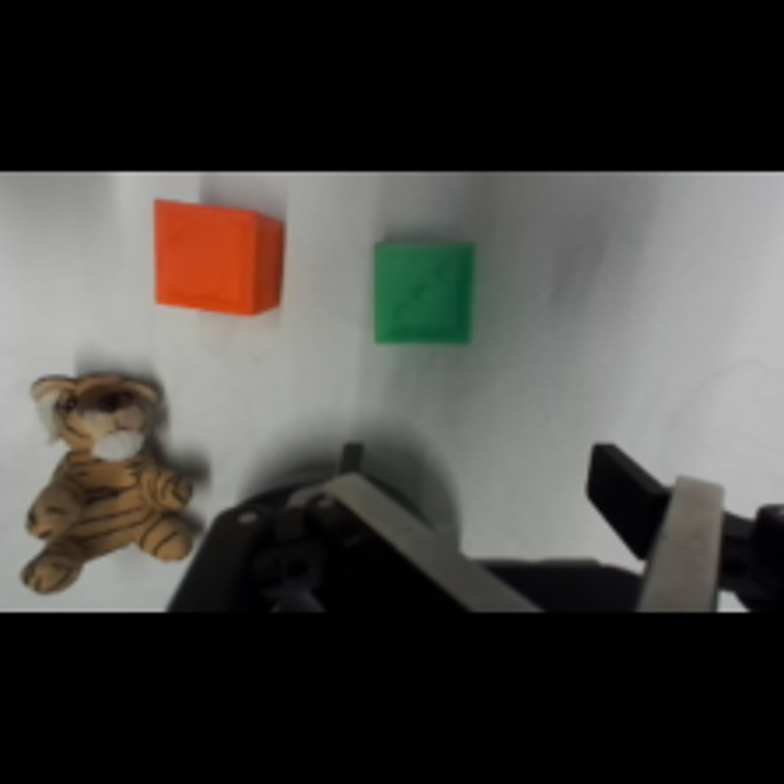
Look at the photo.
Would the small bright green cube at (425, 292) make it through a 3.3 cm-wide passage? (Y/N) N.
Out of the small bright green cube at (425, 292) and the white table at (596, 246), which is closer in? The small bright green cube.
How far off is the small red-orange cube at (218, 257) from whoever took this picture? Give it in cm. ~22.1 cm.
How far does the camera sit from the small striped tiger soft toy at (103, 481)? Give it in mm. ~269 mm.
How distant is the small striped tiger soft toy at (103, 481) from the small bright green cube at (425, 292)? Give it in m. ~0.234 m.
